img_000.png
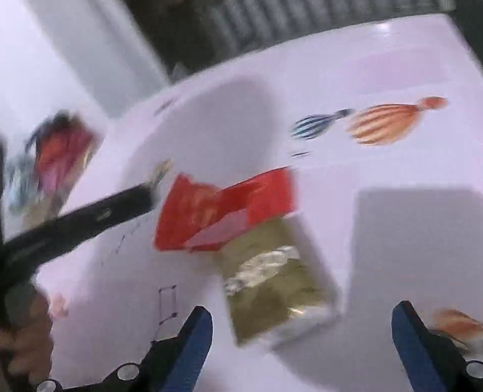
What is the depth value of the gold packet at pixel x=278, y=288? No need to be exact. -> Depth: 6 inches.
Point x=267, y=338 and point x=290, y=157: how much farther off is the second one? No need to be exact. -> Point x=290, y=157 is 5 inches farther back.
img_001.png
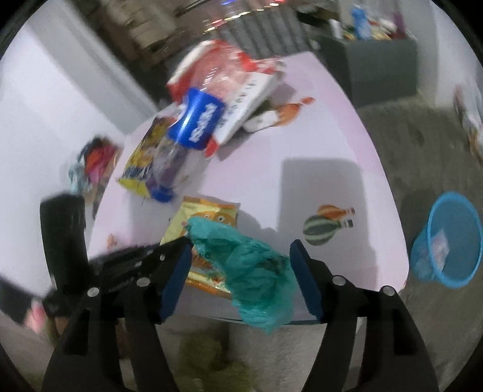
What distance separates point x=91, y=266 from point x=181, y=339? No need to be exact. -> About 6 inches, straight-line.
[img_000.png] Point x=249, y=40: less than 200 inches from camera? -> Yep.
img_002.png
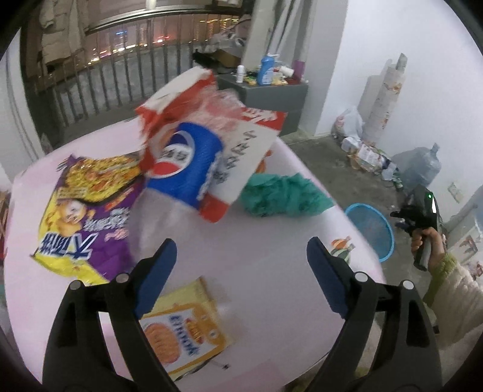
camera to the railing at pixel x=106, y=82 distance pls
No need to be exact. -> Looks like 56 inches.
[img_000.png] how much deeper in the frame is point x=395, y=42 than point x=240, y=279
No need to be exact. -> Looks like 7 inches.
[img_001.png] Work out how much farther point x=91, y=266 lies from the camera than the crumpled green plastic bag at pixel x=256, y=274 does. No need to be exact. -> I'd say 1 inch.
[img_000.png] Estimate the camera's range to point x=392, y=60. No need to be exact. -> About 13 inches from the camera.
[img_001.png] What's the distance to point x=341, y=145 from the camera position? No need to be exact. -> About 8 inches from the camera.
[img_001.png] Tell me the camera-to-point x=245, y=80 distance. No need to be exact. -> The camera is 9 inches from point x=245, y=80.
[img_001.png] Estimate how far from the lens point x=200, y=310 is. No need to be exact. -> About 7 inches from the camera.
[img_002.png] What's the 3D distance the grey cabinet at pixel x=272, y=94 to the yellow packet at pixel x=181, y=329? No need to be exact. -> Around 45 inches, point to point.
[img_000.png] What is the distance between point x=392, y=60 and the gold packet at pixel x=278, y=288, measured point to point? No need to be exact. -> They're about 12 inches apart.
